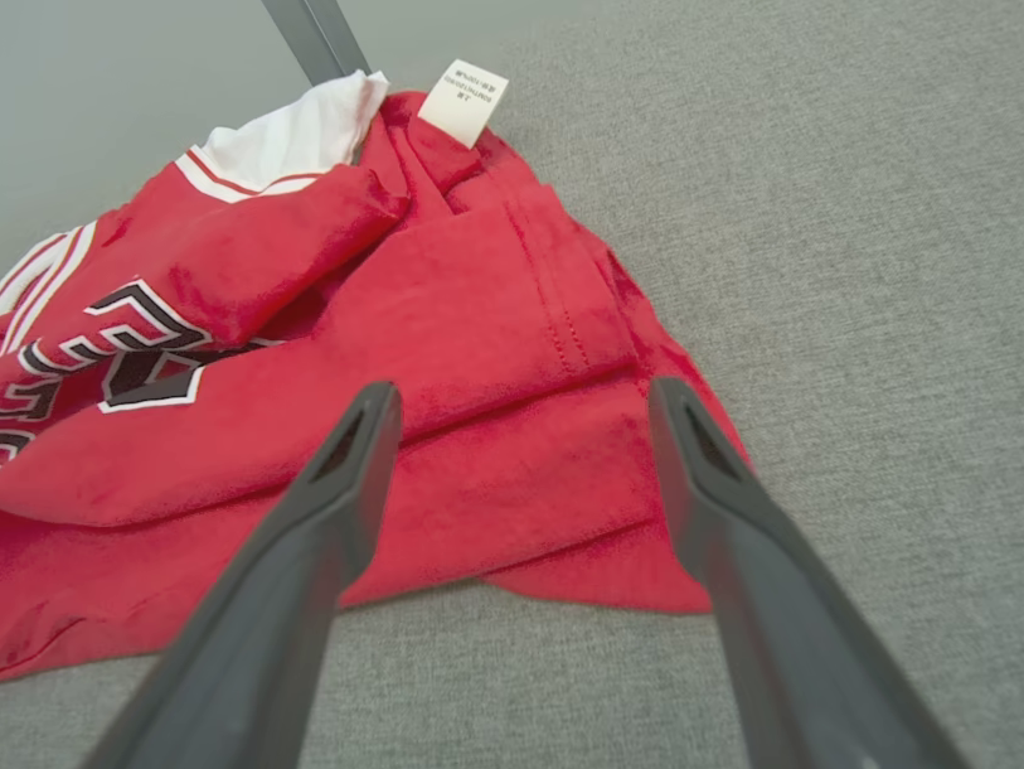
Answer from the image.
1. How wide should I open the fingers to get around the small white care label located at <467, 93>? Report lengths in meters. Reply in plain English.
It measures about 0.026 m.
